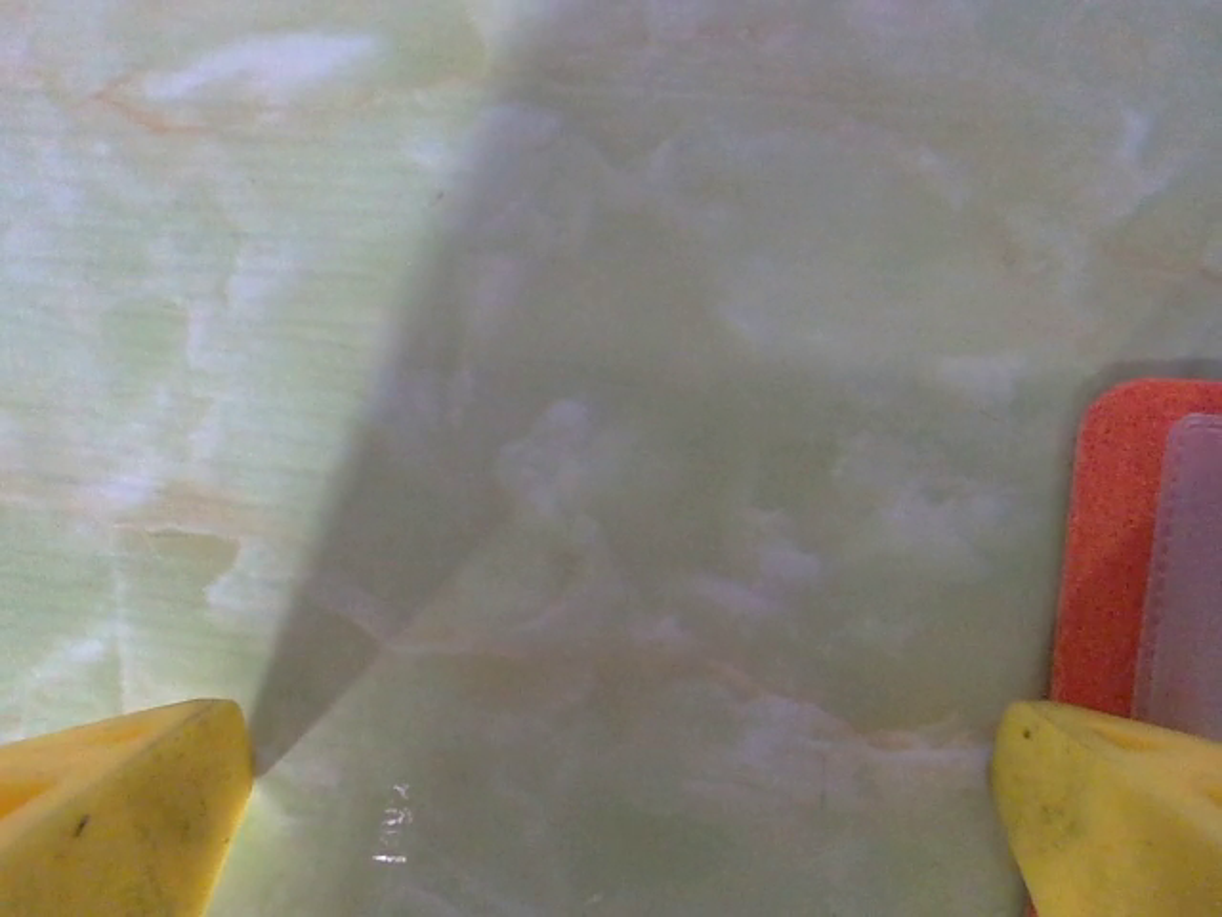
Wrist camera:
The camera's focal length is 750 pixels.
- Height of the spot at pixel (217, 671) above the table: 0 cm.
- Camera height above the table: 9 cm.
